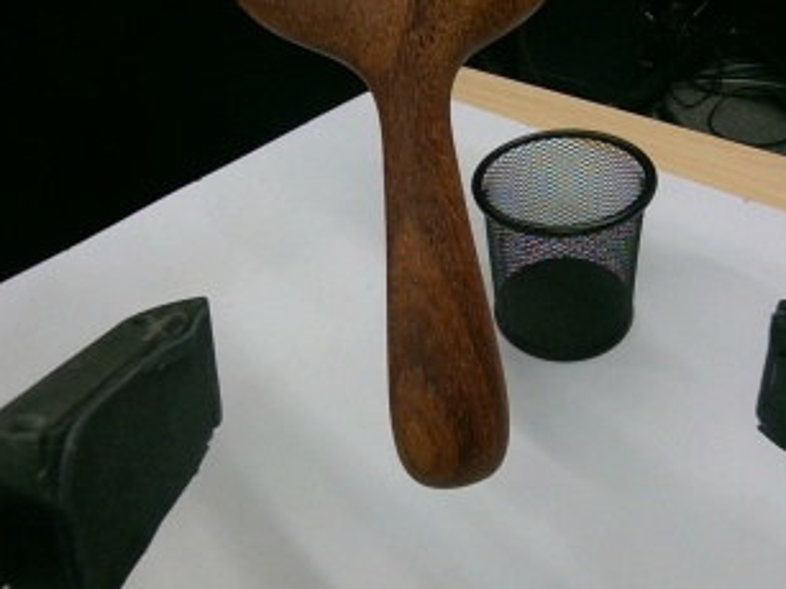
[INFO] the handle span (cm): 10
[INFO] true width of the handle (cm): 2
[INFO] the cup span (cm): 13
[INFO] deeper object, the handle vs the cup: cup
